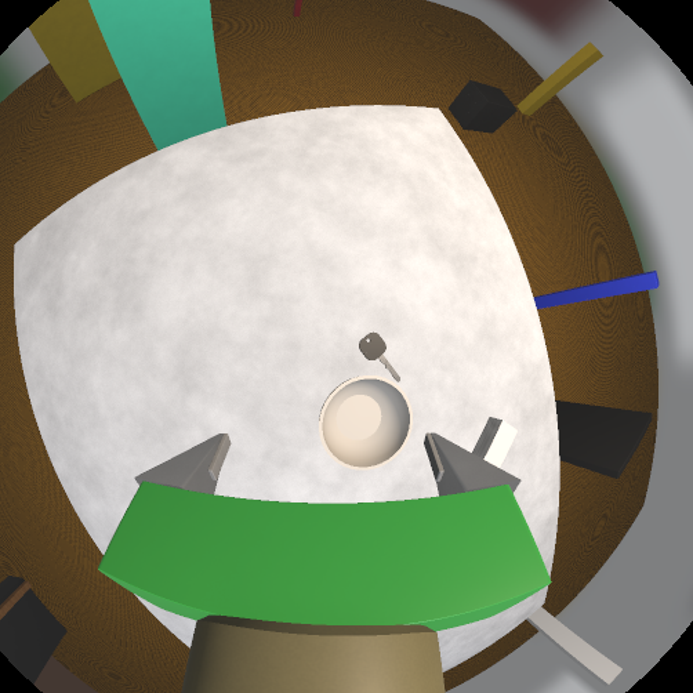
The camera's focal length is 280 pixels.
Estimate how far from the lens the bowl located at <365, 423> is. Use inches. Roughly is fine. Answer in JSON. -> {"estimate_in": 10}
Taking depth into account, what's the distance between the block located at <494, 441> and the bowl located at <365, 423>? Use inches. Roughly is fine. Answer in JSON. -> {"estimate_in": 6}
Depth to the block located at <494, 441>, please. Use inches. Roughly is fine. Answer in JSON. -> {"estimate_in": 11}
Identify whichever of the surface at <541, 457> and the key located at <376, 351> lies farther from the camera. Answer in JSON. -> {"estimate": "surface at <541, 457>"}
